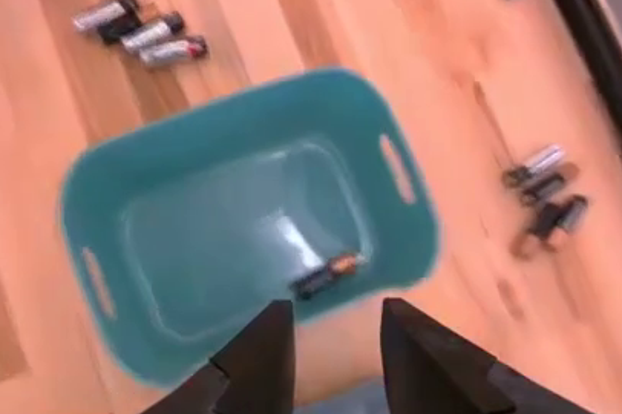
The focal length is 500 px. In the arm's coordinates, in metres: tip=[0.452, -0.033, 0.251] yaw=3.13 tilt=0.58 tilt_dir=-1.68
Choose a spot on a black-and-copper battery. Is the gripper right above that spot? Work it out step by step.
Black-and-copper battery: at (342, 266)
Where the gripper would land: (276, 340)
Gap right in the image ≈ 0.045 m
Gap up in the image ≈ 0.052 m
Image right, in the arm's axes = (cos(yaw), sin(yaw)) = (cos(3.13), sin(3.13)) = (-1.000, 0.012)
Image up, in the arm's axes = (-sin(yaw), cos(yaw)) = (-0.012, -1.000)
Move = gap right · image right + gap up · image up = 0.045 · (-1.000, 0.012) + 0.052 · (-0.012, -1.000) = (-0.046, -0.051) m
New position = tip + move = (0.452, -0.033) + (-0.046, -0.051) = (0.406, -0.084) m
Distance to move = √((-0.046)² + (-0.051)²) = 0.069 m
Lined up (within 0.02 m)? 0.069 ≥ 0.02, so no
